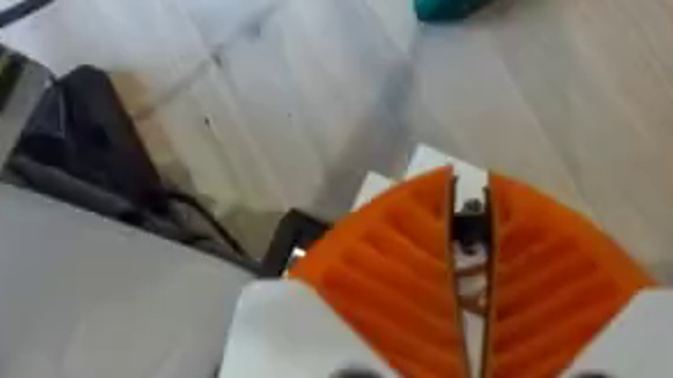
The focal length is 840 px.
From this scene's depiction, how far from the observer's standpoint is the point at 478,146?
435 millimetres

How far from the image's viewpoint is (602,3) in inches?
16.57

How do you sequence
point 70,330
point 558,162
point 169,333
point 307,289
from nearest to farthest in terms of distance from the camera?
point 307,289, point 70,330, point 169,333, point 558,162

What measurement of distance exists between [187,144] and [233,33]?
67 mm

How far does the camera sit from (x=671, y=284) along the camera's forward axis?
0.398m

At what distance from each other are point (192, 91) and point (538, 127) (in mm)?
195

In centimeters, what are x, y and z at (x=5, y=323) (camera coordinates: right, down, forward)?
(-7.8, 3.2, 21.6)

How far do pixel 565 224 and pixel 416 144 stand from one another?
298 millimetres

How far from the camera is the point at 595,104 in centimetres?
41.7

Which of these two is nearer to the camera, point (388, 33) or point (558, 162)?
point (558, 162)

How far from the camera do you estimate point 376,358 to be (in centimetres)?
12.2

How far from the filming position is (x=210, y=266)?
26.3 centimetres

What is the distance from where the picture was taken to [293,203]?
1.521 ft

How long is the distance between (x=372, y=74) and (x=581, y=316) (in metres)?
0.339

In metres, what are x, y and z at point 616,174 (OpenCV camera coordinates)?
(0.141, -0.008, 0.411)

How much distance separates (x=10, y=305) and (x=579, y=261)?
0.467 ft

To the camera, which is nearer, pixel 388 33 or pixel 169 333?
pixel 169 333

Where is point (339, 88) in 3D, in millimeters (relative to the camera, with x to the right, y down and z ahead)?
(3, -55, 461)

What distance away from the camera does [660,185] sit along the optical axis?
15.90 inches

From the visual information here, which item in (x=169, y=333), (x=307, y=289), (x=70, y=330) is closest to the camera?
(x=307, y=289)

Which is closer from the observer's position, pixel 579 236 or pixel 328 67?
pixel 579 236

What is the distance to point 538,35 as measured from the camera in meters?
0.430

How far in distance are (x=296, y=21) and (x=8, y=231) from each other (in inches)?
11.26
